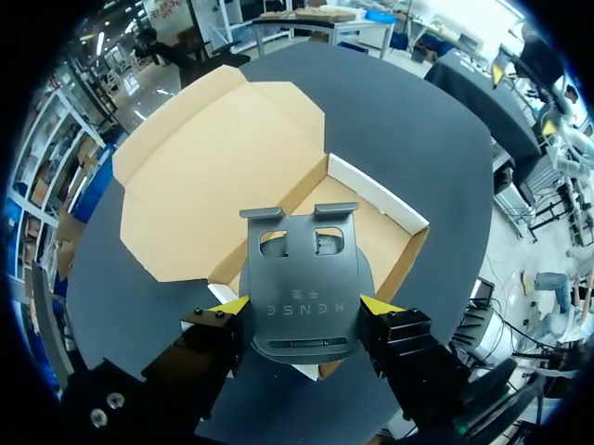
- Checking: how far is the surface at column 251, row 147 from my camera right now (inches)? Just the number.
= 7.4
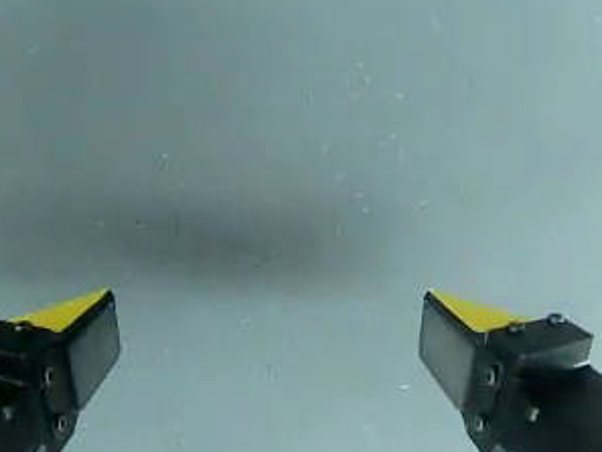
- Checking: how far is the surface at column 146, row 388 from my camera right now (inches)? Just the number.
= 6.3
